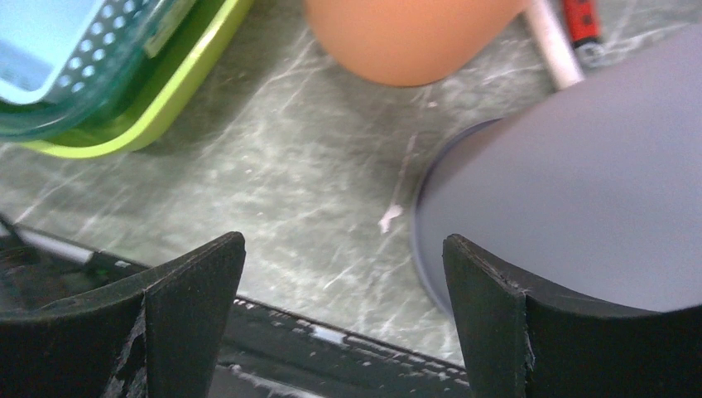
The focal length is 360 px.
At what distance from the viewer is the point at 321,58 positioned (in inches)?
15.21

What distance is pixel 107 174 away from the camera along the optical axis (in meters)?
0.34

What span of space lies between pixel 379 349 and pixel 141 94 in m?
0.34

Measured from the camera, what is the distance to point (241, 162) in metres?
0.36

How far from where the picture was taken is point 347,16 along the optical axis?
0.28 meters

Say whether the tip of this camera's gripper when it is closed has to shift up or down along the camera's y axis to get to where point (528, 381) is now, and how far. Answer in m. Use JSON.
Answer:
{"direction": "down", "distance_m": 0.021}

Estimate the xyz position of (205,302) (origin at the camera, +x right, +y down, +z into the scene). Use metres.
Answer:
(-0.048, 0.033, 0.114)

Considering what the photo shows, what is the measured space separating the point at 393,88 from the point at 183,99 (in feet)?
0.69

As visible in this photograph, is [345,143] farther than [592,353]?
Yes

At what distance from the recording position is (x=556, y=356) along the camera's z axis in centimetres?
6.6

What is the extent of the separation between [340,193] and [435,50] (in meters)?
0.16

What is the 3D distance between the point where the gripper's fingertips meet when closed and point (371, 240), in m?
0.22

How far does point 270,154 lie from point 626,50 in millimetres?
448

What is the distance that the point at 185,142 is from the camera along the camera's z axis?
0.36 metres

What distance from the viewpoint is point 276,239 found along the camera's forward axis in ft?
1.18

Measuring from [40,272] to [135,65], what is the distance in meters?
0.17

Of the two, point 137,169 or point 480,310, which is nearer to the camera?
point 480,310

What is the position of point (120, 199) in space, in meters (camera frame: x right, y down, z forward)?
(-0.229, 0.002, 0.344)

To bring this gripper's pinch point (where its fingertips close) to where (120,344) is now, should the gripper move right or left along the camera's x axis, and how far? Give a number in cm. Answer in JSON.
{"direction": "left", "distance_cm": 4.3}

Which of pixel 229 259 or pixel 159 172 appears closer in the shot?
pixel 229 259

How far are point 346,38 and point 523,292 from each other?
28.3 centimetres

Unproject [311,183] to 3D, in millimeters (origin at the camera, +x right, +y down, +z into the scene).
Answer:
(-47, -14, 369)

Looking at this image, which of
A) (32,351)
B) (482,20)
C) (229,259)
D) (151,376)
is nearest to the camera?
(32,351)

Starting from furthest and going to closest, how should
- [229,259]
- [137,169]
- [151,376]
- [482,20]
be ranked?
1. [137,169]
2. [482,20]
3. [229,259]
4. [151,376]

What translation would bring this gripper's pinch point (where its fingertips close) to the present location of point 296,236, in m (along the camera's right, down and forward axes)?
(-0.055, 0.021, 0.212)

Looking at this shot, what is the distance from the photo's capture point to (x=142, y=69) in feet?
1.02

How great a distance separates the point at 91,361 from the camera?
65 millimetres
